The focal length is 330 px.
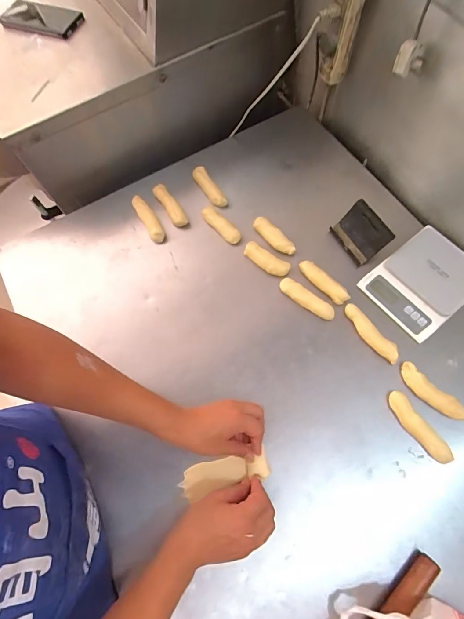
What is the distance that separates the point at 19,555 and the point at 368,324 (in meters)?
0.56

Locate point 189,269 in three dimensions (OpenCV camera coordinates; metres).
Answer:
(-0.084, -0.080, 0.666)

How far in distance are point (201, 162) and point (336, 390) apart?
1.859ft

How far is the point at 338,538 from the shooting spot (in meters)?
0.49

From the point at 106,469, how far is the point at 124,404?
189mm

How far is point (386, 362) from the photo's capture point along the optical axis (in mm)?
573

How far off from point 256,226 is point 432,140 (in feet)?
1.15

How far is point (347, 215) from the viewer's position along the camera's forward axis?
2.163 ft

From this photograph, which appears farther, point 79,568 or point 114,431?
point 114,431

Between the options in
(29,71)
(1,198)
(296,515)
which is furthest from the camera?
(1,198)

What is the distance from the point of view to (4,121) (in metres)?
0.60

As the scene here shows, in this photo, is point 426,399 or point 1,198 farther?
point 1,198

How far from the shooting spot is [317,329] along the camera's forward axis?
0.60m

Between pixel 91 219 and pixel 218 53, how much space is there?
43.3cm

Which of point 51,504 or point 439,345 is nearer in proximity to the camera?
point 51,504

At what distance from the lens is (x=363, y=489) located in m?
0.51

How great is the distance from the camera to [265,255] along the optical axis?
65.3 cm

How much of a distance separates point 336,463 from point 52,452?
0.41 metres

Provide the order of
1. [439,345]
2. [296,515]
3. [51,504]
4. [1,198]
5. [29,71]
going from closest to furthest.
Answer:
[51,504], [296,515], [439,345], [29,71], [1,198]

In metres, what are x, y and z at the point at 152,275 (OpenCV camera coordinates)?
(-0.157, -0.067, 0.660)

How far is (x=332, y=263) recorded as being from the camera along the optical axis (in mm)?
659

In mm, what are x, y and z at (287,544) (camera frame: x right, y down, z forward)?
(81, 343, 488)

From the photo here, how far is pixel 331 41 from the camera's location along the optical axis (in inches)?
25.17
